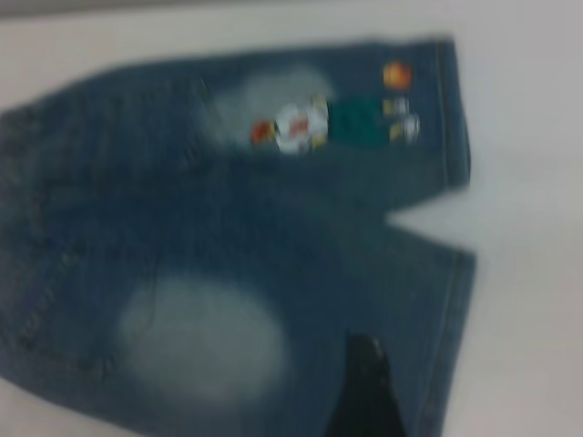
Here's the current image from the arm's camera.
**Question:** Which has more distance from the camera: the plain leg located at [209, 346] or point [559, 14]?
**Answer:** Point [559, 14]

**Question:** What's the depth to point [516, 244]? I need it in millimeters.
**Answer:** Approx. 411 millimeters

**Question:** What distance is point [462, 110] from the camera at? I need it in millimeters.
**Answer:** Approx. 484 millimeters

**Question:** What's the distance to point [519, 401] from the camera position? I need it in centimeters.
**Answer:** Approx. 36.2 centimeters

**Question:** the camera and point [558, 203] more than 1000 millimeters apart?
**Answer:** Nope

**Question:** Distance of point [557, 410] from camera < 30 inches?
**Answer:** Yep

